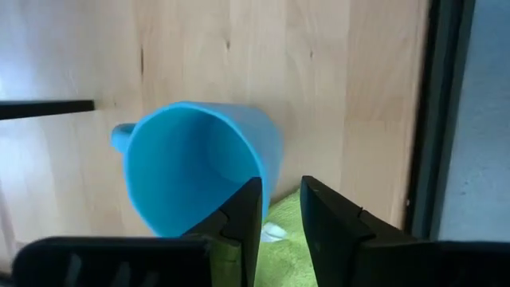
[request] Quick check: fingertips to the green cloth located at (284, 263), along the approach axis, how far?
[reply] I'd say 3.3 in.
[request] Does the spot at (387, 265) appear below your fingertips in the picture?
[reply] Yes.
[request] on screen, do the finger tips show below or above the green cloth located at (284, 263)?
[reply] In the image, the finger tips are above the green cloth located at (284, 263).
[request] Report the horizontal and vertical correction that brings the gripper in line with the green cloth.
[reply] You'd go 0.5 in to the right and 4.8 in down.
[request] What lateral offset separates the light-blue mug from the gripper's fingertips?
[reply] 2.4 in to the left, roughly.
